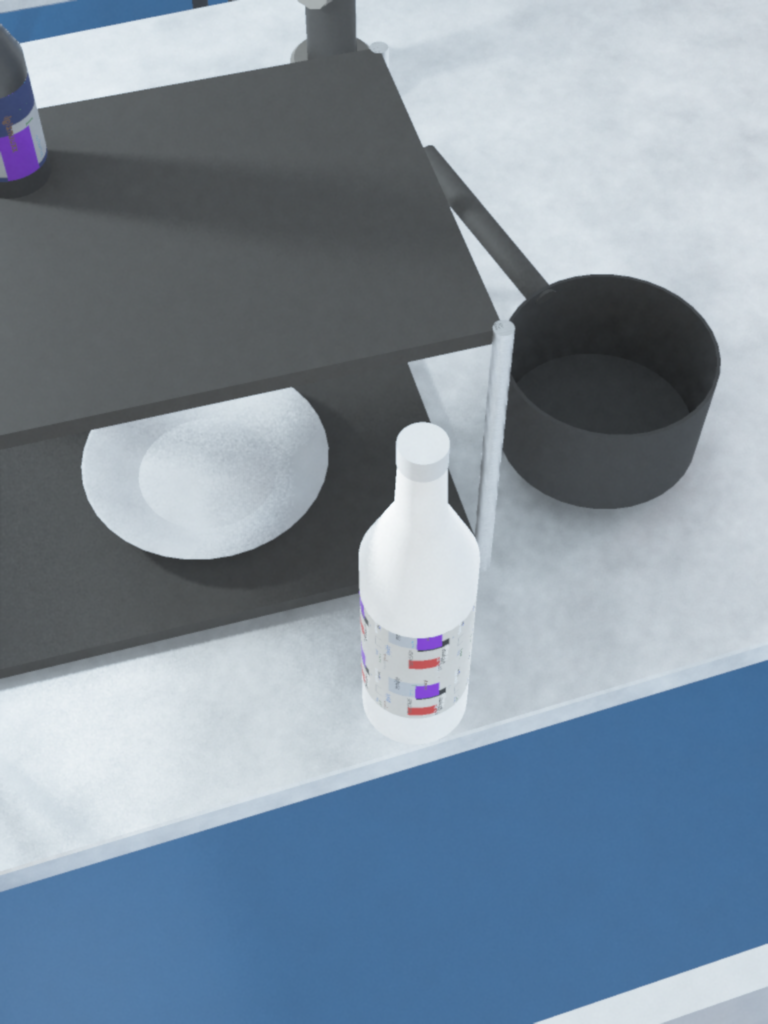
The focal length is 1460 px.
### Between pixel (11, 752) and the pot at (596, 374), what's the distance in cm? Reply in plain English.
Close to 56.8 cm.

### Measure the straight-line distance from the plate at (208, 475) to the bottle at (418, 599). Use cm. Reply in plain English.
The distance is about 32.8 cm.

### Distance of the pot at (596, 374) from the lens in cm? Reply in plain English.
Maybe 124.3 cm.

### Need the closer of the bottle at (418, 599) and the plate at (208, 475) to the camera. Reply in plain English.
The bottle is closest.

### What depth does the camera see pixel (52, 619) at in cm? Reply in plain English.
Its depth is about 109.2 cm.

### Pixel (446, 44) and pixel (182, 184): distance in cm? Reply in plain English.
About 61.1 cm apart.

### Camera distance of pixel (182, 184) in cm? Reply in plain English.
It's about 99.3 cm away.

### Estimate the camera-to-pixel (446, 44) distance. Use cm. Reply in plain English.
Somewhere near 150.8 cm.

